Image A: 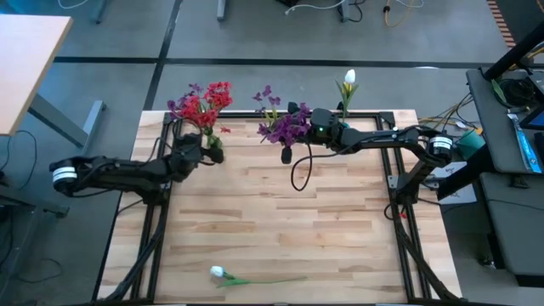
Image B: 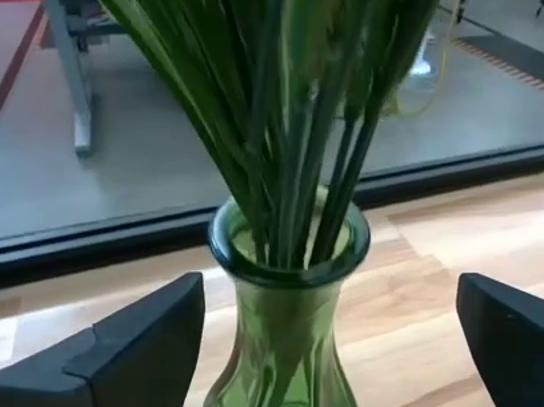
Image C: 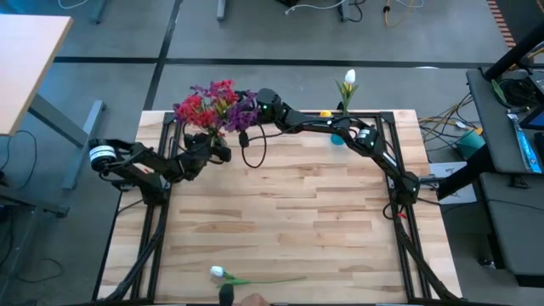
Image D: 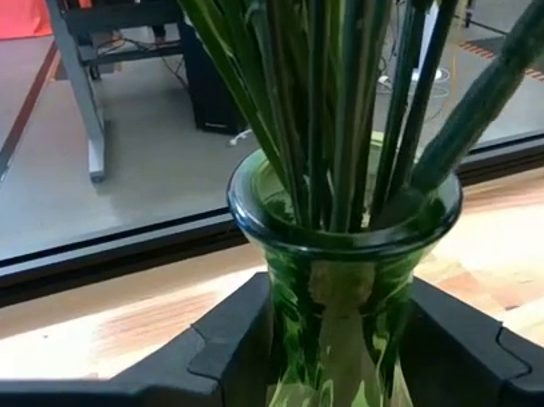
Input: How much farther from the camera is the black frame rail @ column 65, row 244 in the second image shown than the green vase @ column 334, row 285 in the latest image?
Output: 178 mm
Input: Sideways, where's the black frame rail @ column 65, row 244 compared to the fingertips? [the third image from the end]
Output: 144 mm to the left
